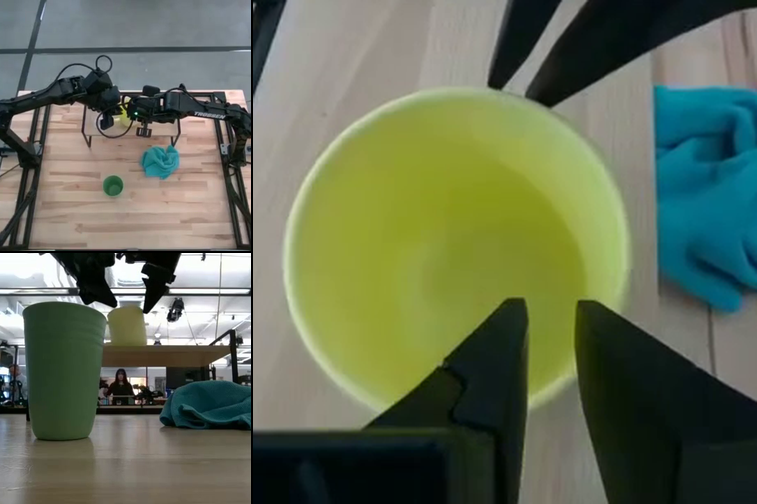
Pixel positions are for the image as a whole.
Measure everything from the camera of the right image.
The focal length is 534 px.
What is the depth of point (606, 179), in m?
0.133
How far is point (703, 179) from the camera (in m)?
0.361
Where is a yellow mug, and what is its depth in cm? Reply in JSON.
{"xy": [451, 240], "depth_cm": 18.3}
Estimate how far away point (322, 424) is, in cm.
20.1
